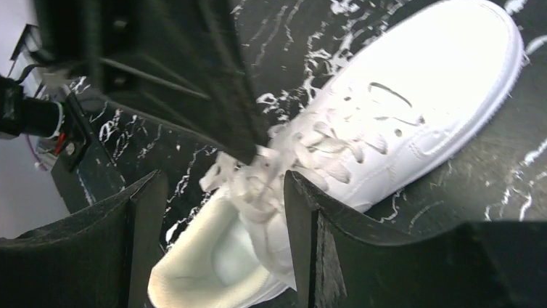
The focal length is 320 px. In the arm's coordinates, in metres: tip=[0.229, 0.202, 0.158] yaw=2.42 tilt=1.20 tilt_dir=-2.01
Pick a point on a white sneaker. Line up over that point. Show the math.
White sneaker: pixel (394, 115)
Spot straight below the gripper: (265, 183)
Error right in the picture ≈ 0.068 m
Error up in the picture ≈ 0.035 m
Picture right, in the arm's axes = (cos(yaw), sin(yaw)) = (cos(2.42), sin(2.42)) = (-0.751, 0.661)
Picture up, in the arm's axes = (-sin(yaw), cos(yaw)) = (-0.661, -0.751)
Move = error right * picture right + error up * picture up = 0.068 * (-0.751, 0.661) + 0.035 * (-0.661, -0.751) = (-0.074, 0.019) m
Target = tip + move = (0.229, 0.202) + (-0.074, 0.019) = (0.155, 0.221) m
Length of the move = sqrt((-0.074)^2 + 0.019^2) = 0.076 m
Already lined up (within 0.02 m)? 0.076 >= 0.02, so no
